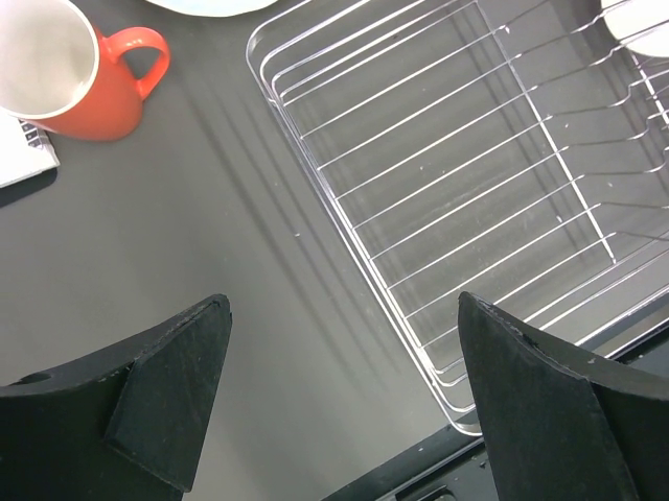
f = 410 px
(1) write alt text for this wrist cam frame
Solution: A wire rack and an orange mug on a grey surface, seen between two dark gripper fingers.
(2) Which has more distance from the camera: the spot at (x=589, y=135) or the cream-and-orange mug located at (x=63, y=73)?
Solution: the spot at (x=589, y=135)
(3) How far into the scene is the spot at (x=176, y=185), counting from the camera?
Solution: roughly 363mm
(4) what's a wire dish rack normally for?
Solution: It holds washed dishes while they drain and dry.
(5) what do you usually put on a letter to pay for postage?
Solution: a stamp
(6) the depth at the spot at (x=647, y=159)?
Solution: roughly 393mm
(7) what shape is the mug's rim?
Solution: round
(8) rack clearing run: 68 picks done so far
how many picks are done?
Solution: 68 picks
